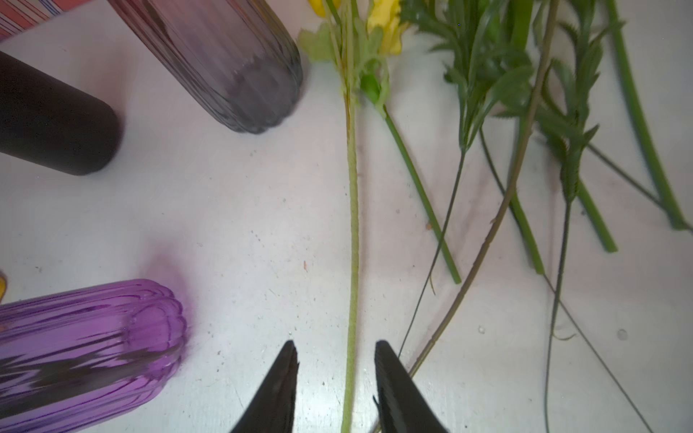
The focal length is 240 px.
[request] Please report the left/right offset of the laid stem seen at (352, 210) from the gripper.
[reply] 1.3 centimetres to the right
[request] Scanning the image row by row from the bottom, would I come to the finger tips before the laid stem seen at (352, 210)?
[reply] yes
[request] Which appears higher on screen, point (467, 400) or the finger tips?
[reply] the finger tips
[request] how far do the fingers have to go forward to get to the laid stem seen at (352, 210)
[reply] 11.9 centimetres
